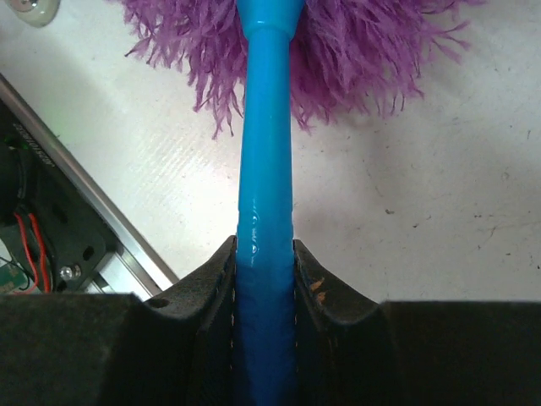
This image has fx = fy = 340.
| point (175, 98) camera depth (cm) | 20.6 |
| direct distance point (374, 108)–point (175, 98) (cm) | 11.8 |
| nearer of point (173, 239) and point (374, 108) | point (374, 108) |
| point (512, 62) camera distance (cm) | 15.3 |
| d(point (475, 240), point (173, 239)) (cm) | 16.9 |
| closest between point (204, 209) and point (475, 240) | point (475, 240) |
